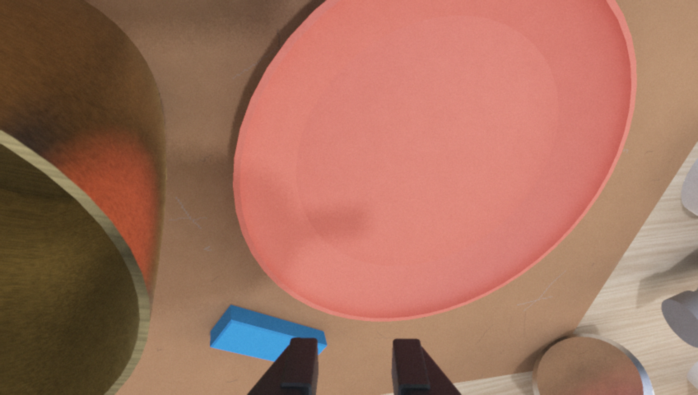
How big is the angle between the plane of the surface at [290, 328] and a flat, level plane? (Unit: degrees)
90
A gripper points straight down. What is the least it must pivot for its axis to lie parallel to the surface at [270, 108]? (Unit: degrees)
57
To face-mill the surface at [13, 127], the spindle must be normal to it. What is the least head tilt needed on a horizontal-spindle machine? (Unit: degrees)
0
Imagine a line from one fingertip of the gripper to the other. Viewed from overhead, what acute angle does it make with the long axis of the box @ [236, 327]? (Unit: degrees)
38
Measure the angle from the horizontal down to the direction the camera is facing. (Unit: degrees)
53
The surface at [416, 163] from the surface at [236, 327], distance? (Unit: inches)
4.2
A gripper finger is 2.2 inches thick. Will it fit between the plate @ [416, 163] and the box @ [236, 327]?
no
